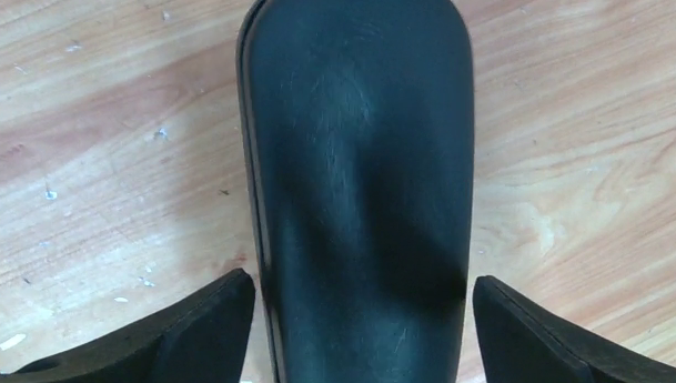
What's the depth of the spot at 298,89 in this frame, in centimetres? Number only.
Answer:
11.3
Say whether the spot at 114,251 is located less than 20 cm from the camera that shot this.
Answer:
yes
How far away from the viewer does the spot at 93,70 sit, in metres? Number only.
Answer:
0.145
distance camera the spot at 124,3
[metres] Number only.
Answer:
0.142
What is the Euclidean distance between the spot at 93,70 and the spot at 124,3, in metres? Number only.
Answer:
0.021
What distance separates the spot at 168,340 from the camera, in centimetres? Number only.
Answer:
9.1
